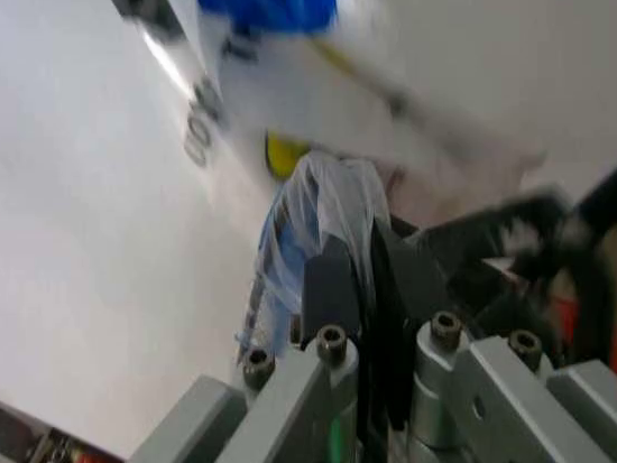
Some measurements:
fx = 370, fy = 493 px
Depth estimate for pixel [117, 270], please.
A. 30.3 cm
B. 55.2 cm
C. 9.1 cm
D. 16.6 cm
B
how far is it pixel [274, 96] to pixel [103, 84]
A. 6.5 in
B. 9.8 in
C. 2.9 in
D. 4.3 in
B
